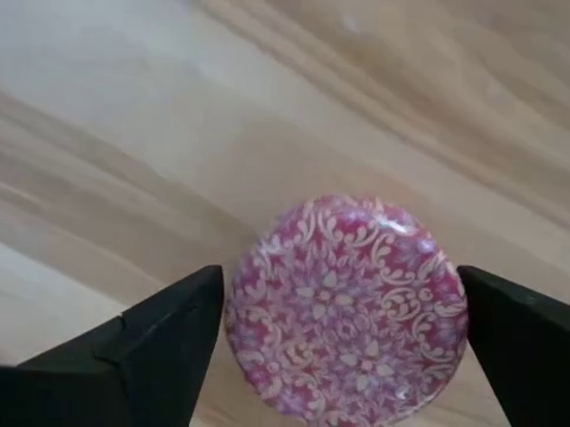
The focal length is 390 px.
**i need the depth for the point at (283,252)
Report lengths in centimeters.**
about 9.1 cm

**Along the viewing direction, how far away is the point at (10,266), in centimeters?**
about 15.1 cm

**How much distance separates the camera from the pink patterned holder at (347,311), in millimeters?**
about 93 mm

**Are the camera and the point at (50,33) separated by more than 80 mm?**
yes

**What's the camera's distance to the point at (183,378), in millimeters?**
about 82 mm

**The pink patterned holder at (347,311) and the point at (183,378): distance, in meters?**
about 0.039 m

